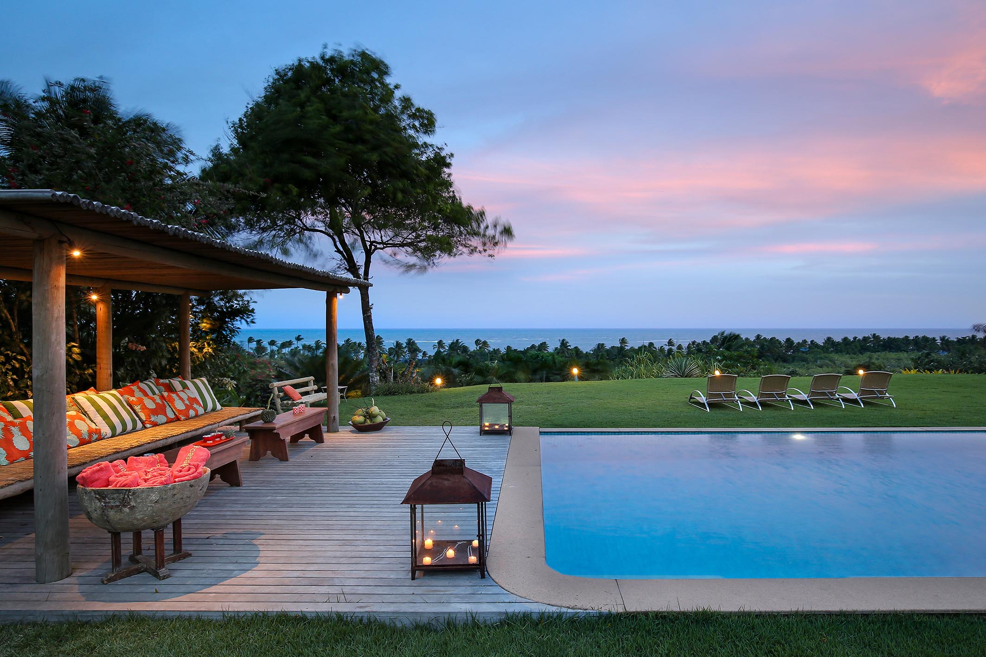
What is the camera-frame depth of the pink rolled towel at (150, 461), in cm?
344.7
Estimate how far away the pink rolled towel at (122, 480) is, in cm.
310.9
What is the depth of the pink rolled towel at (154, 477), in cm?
321.5
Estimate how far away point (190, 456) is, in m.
3.447
